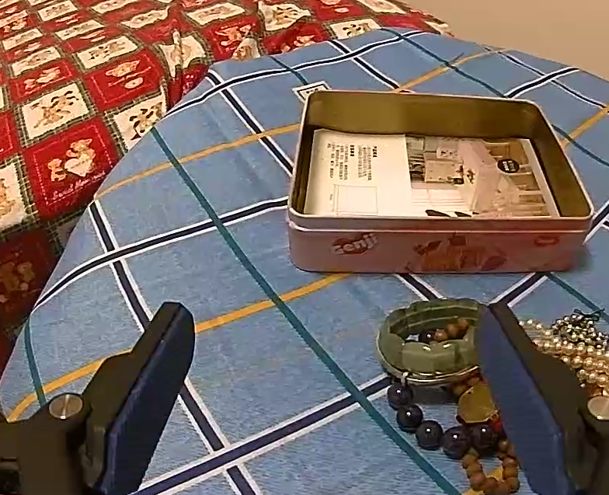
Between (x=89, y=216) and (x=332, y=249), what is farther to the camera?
(x=89, y=216)

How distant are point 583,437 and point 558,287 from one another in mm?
248

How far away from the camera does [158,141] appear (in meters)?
0.398

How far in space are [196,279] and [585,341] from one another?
237 mm

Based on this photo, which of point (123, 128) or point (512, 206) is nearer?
point (512, 206)

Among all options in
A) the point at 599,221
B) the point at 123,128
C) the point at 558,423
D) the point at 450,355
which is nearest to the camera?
the point at 558,423

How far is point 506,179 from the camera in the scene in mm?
357

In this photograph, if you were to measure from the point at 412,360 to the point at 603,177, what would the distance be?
26.1 centimetres

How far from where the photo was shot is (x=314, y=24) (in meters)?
0.583

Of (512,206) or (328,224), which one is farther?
(512,206)

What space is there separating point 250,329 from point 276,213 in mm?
100

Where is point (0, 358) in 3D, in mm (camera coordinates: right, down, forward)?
(-332, 132, 439)

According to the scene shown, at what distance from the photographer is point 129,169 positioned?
375 mm

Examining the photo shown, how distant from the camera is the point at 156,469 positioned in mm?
207

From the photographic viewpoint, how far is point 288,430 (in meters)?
0.227

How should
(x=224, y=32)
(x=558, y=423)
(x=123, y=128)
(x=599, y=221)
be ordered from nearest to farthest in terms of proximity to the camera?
(x=558, y=423) < (x=599, y=221) < (x=123, y=128) < (x=224, y=32)

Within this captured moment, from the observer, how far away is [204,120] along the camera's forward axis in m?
0.414

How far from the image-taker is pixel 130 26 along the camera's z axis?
630 millimetres

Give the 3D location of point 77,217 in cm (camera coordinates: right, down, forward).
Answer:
(-21.6, -2.3, 41.8)

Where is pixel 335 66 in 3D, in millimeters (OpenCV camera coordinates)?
(32, -190, 477)

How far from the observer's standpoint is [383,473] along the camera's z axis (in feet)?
0.686

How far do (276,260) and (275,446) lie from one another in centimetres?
12.9

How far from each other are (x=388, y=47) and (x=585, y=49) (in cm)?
103.2
